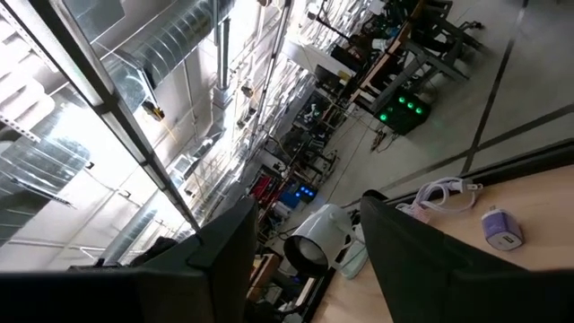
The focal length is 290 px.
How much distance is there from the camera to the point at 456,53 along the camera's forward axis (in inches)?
129.40

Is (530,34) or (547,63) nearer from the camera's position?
(547,63)

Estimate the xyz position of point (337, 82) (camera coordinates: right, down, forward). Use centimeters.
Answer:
(79.7, -118.2, 448.8)

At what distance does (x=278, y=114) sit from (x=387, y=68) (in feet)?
7.942

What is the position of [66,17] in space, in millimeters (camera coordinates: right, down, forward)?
(-1071, -695, 1412)

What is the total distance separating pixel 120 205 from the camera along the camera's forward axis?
172.73 inches

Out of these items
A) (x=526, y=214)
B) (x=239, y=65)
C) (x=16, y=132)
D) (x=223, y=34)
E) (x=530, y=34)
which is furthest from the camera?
(x=239, y=65)

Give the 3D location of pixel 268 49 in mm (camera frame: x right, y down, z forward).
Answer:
(-308, -1959, 5188)

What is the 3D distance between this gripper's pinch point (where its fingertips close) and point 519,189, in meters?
0.382

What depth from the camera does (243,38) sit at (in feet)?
15.471

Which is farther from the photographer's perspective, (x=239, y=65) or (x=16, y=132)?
(x=239, y=65)

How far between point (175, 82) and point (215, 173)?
2038 mm

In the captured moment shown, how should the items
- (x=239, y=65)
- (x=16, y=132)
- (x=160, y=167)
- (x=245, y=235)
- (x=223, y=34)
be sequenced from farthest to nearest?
(x=239, y=65)
(x=223, y=34)
(x=160, y=167)
(x=16, y=132)
(x=245, y=235)

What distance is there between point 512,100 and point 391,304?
104.80 inches

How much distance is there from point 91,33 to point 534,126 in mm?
2867

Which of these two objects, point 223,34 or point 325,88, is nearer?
point 223,34

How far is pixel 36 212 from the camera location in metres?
2.401

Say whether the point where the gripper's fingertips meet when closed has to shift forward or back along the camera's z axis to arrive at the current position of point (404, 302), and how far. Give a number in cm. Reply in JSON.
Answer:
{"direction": "back", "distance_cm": 3.2}

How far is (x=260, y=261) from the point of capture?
7.107ft

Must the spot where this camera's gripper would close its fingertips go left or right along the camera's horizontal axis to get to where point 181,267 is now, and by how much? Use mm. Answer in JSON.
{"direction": "left", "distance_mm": 32}

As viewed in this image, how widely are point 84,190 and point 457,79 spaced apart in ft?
14.969

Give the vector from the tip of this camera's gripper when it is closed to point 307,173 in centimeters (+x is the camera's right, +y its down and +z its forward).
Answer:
(42.6, 26.6, 590.1)

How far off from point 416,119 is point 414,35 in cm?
98.1

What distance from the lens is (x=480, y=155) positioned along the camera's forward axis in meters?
2.077

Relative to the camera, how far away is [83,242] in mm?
3976

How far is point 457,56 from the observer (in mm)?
3592

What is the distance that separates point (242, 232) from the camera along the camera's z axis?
82 mm
